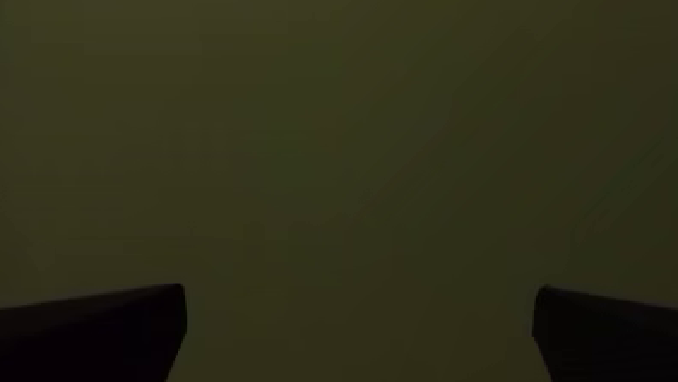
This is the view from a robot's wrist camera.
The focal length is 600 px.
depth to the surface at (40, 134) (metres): 0.636
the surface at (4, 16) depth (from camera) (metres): 0.648
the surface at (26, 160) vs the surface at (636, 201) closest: surface at (636, 201)
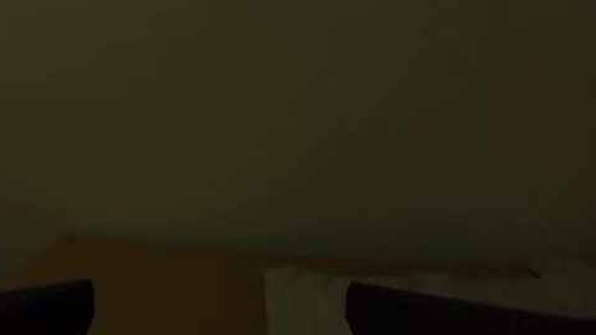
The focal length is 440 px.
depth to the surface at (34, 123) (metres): 0.515
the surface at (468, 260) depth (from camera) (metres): 0.630
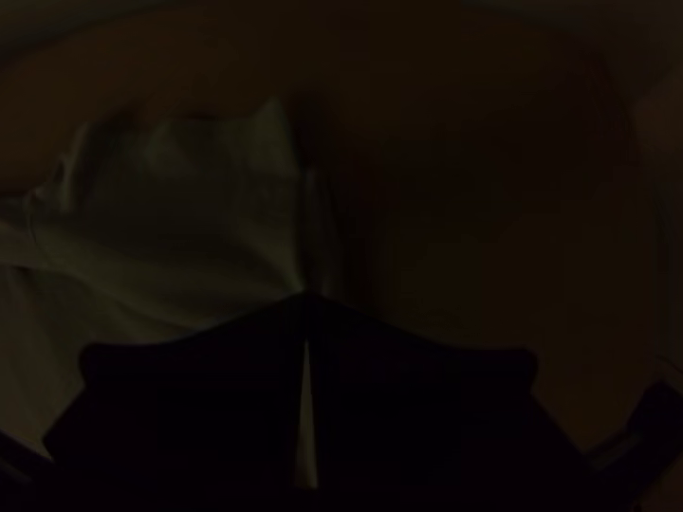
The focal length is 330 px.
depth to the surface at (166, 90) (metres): 0.184
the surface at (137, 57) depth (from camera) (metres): 0.183
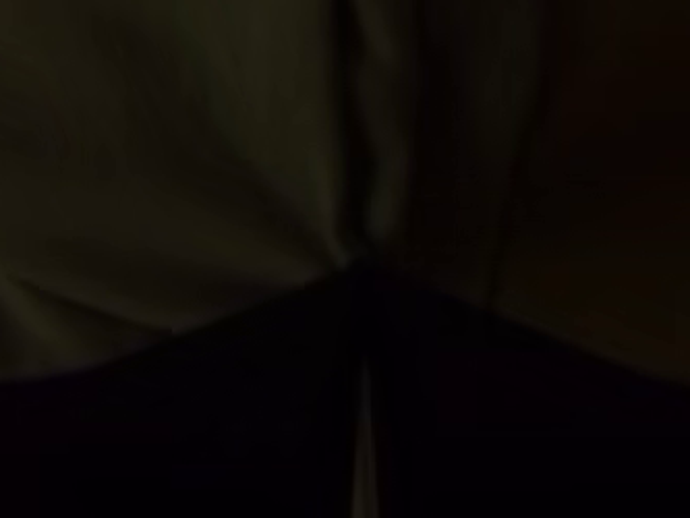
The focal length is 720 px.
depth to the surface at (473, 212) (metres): 0.111
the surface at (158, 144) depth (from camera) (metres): 0.105
